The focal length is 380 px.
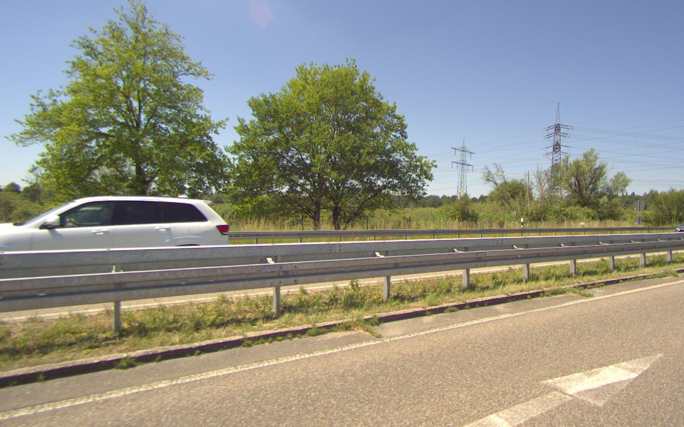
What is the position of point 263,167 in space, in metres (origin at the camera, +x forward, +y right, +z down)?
(27.88, -5.68, -3.19)

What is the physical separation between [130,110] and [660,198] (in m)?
90.0

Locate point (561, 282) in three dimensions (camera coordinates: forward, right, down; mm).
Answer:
(7718, 4439, 1345)

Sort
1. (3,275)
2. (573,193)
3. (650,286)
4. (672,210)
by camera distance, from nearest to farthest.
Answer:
1. (3,275)
2. (650,286)
3. (573,193)
4. (672,210)

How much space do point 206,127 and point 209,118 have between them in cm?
52

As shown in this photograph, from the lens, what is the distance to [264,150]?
25.3 metres

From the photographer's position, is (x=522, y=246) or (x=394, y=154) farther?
(x=394, y=154)

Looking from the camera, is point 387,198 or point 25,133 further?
point 387,198

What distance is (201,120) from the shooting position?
20622mm

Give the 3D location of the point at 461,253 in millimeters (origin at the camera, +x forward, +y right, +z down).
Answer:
(7118, 2229, 710)

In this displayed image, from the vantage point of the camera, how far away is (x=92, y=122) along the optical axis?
20.1 metres

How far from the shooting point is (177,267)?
453 cm

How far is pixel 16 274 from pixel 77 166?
23.7 m

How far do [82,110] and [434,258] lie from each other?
20.6 m

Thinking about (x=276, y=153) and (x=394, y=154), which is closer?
(x=276, y=153)

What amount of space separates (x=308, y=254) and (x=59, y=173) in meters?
22.1

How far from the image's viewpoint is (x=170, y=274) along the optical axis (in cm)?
447

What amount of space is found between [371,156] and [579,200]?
47417mm

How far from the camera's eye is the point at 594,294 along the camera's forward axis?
7.12m

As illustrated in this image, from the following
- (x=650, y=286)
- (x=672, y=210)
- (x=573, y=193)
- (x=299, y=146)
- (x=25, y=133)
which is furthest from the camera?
(x=672, y=210)

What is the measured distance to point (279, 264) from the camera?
5192 mm

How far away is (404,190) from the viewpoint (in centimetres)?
2858

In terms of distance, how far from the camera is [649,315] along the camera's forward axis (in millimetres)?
5671
